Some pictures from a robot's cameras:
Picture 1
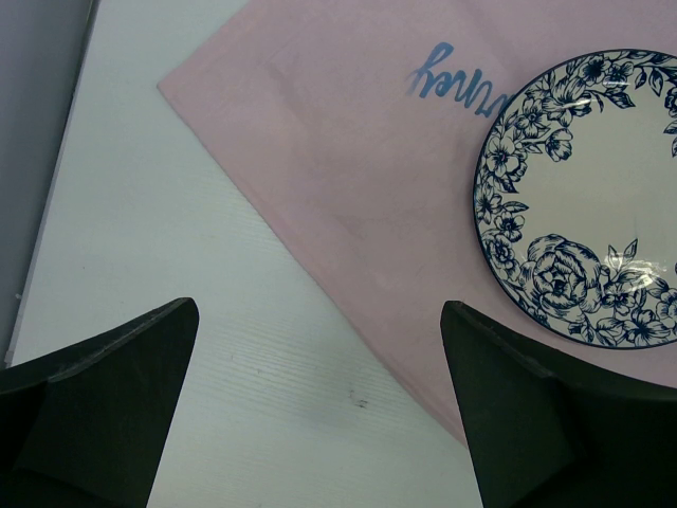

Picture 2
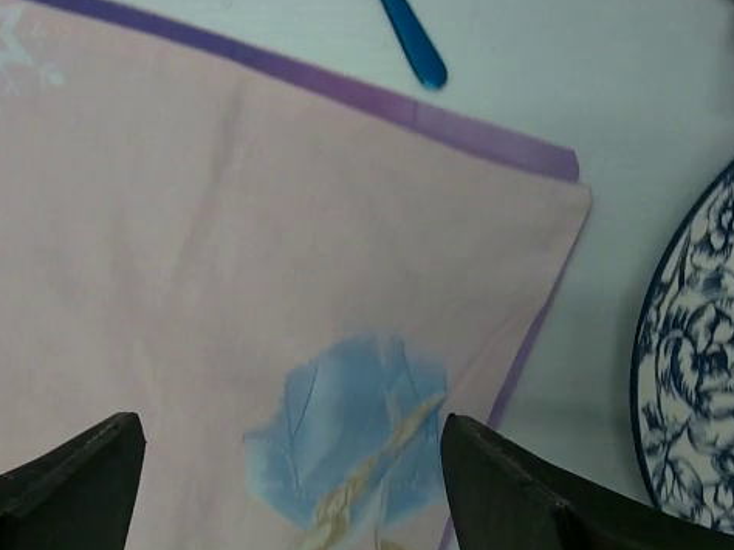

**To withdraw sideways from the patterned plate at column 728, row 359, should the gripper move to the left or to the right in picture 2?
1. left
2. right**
1

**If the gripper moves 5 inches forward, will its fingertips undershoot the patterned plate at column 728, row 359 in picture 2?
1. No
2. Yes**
1

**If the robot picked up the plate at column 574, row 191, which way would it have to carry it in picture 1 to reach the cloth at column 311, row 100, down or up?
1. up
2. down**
1

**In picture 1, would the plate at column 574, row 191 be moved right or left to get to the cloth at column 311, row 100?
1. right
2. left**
2

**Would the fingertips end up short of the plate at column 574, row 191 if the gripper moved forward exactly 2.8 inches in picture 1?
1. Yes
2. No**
1

